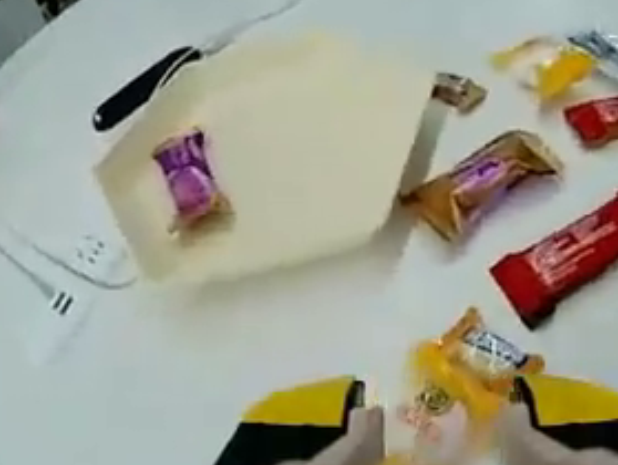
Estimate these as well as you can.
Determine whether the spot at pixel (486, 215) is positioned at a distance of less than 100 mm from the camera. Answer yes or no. no
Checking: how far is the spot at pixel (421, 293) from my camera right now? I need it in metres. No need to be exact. about 0.21 m
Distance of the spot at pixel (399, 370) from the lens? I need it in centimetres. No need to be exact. about 19 cm
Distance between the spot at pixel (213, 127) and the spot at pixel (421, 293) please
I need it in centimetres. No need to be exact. about 19 cm
